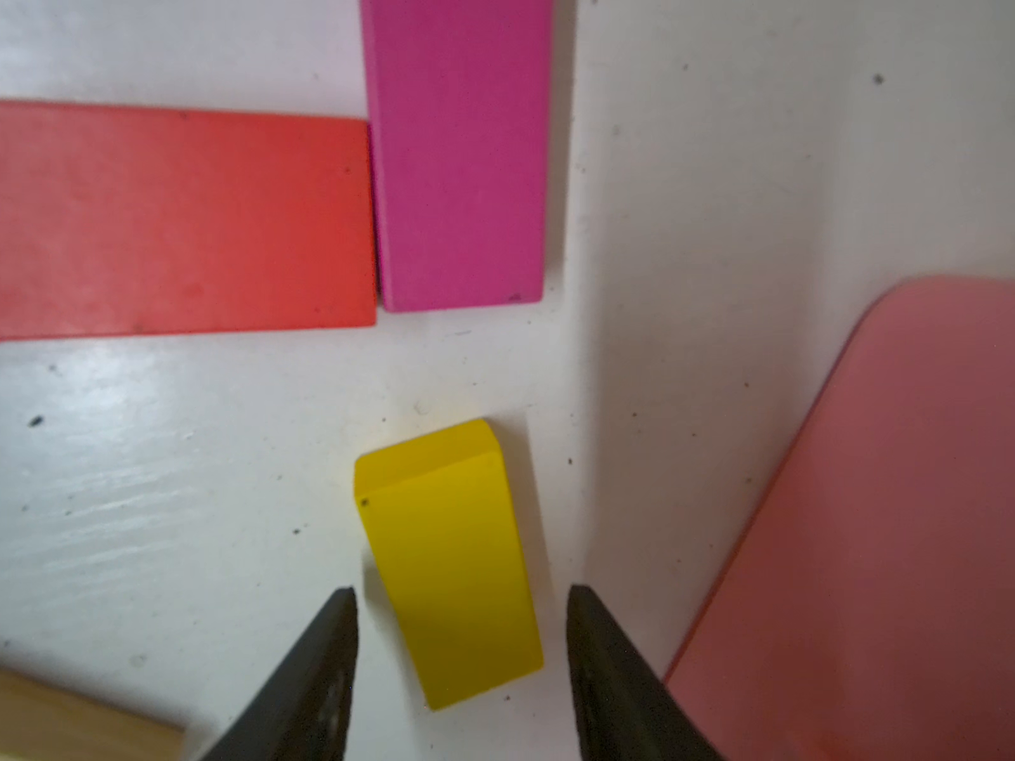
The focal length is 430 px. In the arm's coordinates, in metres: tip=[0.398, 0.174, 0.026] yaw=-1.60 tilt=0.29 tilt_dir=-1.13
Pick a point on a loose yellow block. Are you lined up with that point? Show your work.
Loose yellow block: at (452, 560)
Where the gripper would land: (457, 618)
Gap right in the picture ≈ -0.001 m
Gap up in the picture ≈ 0.015 m
Picture right, in the arm's axes = (cos(yaw), sin(yaw)) = (cos(-1.60), sin(-1.60)) = (-0.029, -1.000)
Picture up, in the arm's axes = (-sin(yaw), cos(yaw)) = (1.000, -0.029)
Move = gap right * picture right + gap up * picture up = -0.001 * (-0.029, -1.000) + 0.015 * (1.000, -0.029) = (0.015, 0.001) m
Goal = tip + move = (0.398, 0.174) + (0.015, 0.001) = (0.413, 0.175) m
Length of the move = sqrt(0.015^2 + 0.001^2) = 0.015 m
Lined up (within 0.02 m)? 0.015 < 0.02, so yes
